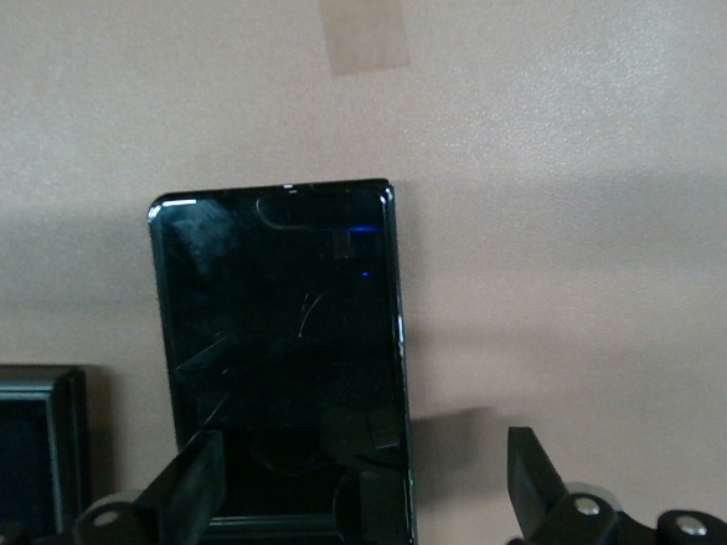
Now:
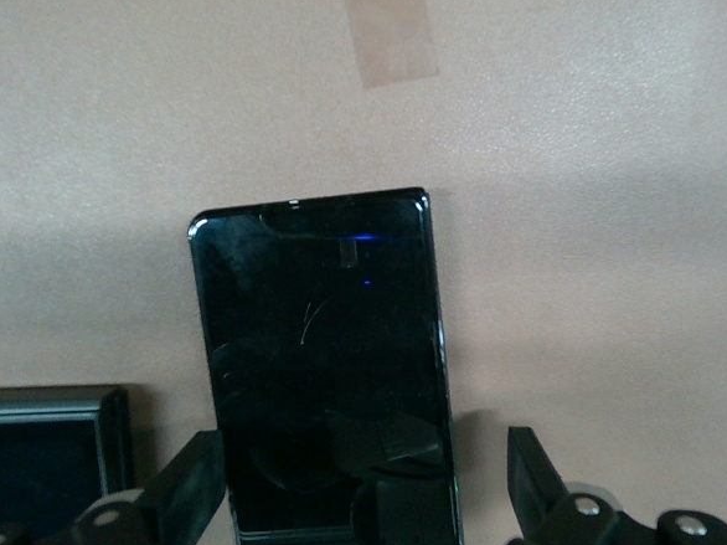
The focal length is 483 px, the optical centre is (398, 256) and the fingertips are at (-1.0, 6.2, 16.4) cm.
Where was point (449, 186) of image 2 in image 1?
[417, 179]
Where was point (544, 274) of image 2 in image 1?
[508, 272]
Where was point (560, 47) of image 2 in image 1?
[533, 43]
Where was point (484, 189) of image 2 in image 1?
[451, 183]
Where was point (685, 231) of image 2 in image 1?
[652, 234]
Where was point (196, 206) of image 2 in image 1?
[159, 189]
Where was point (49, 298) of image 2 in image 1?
[6, 275]
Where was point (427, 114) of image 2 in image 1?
[396, 105]
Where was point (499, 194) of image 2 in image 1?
[466, 189]
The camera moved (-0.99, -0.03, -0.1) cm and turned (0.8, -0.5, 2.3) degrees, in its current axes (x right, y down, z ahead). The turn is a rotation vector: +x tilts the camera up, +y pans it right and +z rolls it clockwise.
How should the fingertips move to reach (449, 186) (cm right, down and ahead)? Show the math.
Match in image 1: (417, 179)
Lens distortion: small
Corrected for the turn = (417, 179) rotated by (-0.8, 0.5, -2.3) degrees = (418, 185)
Parallax in x = 418 − 449 = -31 px
Pixels from centre = 418 − 398 = 20 px
Depth = (focal length × move right − pixels from centre × move ahead) ÷ parallax = (483 × (-0.99) − 20 × (-0.1)) ÷ (-31) = (-478.17 − (-2)) ÷ (-31) = -476.17 ÷ (-31) = 15.4 cm
Right of the camera = (x − centre x) × depth ÷ focal length = (449 − 398) × 15.4 ÷ 483 = 1.6 cm
Down from the camera = (y − centre y) × depth ÷ focal length = (186 − 256) × 15.4 ÷ 483 = -2.2 cm
From the fingertips = (right, down, depth) − fingertips = (1.6, -2.2, 15.4) − (-1.0, 6.2, 16.4) = (2.6, -8.4, -1.0) cm
Is that point where the fingertips would close? no
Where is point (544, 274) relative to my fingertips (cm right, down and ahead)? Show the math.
Match in image 1: (508, 272)
Lens distortion: small
Corrected for the turn = (508, 272) rotated by (-0.8, 0.5, -2.3) degrees = (513, 274)
Parallax in x = 513 − 544 = -31 px
Pixels from centre = 513 − 398 = 115 px
Depth = (focal length × move right − pixels from centre × move ahead) ÷ parallax = (483 × (-0.99) − 115 × (-0.1)) ÷ (-31) = (-478.17 − (-11.5)) ÷ (-31) = -466.67 ÷ (-31) = 15.1 cm
Right of the camera = (x − centre x) × depth ÷ focal length = (544 − 398) × 15.1 ÷ 483 = 4.6 cm
Down from the camera = (y − centre y) × depth ÷ focal length = (274 − 256) × 15.1 ÷ 483 = 0.6 cm
From the fingertips = (right, down, depth) − fingertips = (4.6, 0.6, 15.1) − (-1.0, 6.2, 16.4) = (5.6, -5.6, -1.3) cm
Is that point where the fingertips would close? no
